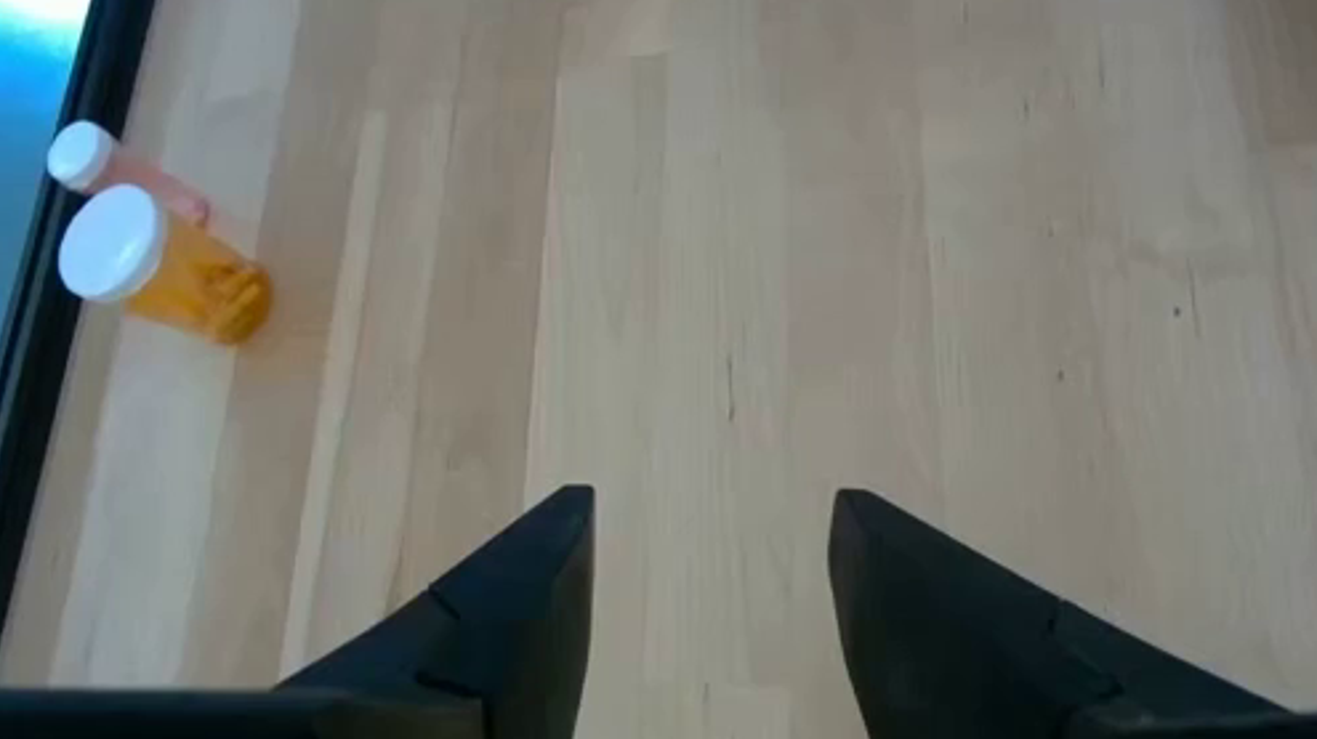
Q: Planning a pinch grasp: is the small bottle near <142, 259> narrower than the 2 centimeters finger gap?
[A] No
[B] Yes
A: A
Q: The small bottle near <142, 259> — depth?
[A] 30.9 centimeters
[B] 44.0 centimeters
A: A
